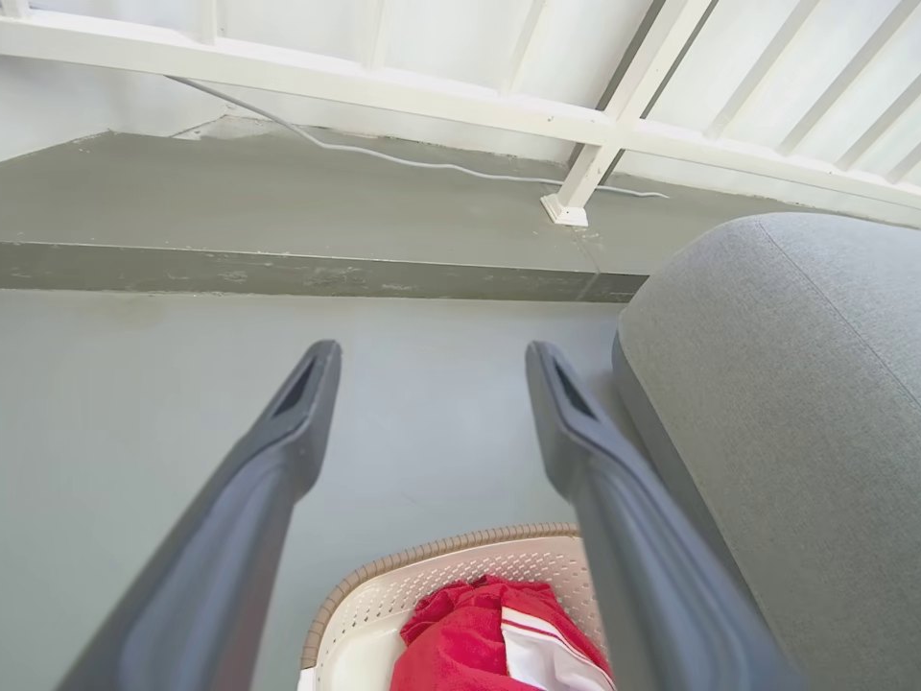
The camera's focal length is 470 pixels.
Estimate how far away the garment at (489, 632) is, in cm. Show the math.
Real span ≈ 15.6 cm
Opposite edges: (400, 632), (581, 632)
Apparent span = 581 − 400 = 181 px
Distance from the camera = focal length × real span / apparent span = 470 × 15.6 / 181 = 40.5 cm
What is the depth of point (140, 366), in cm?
50.8
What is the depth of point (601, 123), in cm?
66.6
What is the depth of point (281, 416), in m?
0.091
